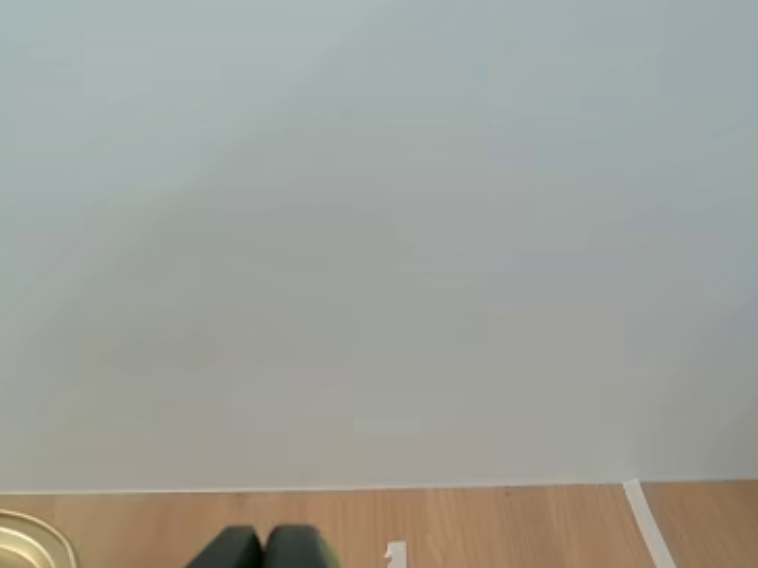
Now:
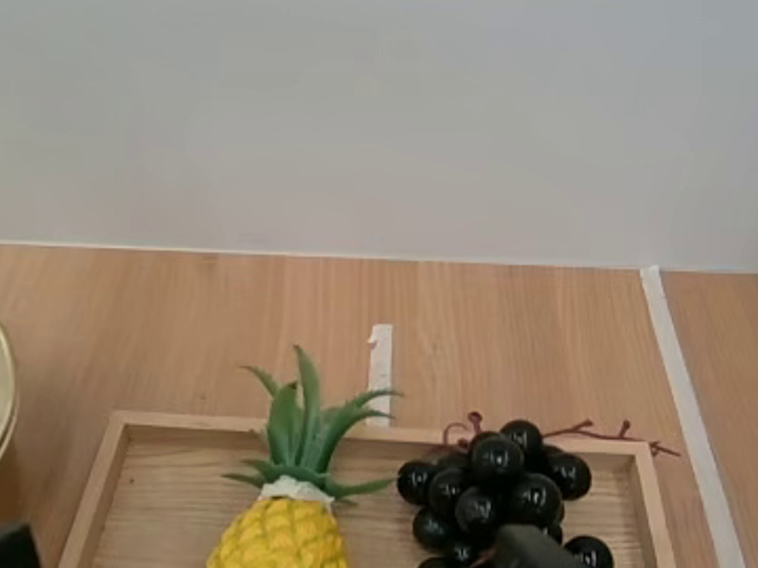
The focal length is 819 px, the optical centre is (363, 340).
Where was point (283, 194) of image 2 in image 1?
[304, 434]
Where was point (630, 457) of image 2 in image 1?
out of view
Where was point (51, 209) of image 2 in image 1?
[104, 459]
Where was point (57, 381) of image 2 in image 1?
out of view
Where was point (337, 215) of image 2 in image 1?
[352, 450]
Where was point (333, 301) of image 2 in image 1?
[351, 525]
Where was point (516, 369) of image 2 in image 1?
out of view
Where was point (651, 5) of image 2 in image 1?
[587, 260]
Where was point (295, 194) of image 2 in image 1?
[315, 433]
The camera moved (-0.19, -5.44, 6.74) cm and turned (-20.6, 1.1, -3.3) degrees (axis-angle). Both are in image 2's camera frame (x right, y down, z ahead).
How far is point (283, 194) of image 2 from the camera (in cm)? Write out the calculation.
Same point in image 1: (304, 434)
Lens distortion: small
Corrected for the turn = (304, 434) rotated by (20.6, -1.1, 3.3) degrees = (290, 131)
Parallax in y = 131 - 194 = -63 px
Pixels from centre = 131 - 340 = -209 px
Depth = (focal length · move down - pixels from centre · move ahead) / parallax = (819 · (-5.44) - (-209) · 6.74) / (-63) = (-4455.36 - (-1408.66)) / (-63) = -3046.7 / (-63) = 48.4 cm
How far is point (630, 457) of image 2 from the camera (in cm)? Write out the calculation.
Same point in image 1: out of view, so can't triangulate
Estimated depth ≈ 38.8 cm
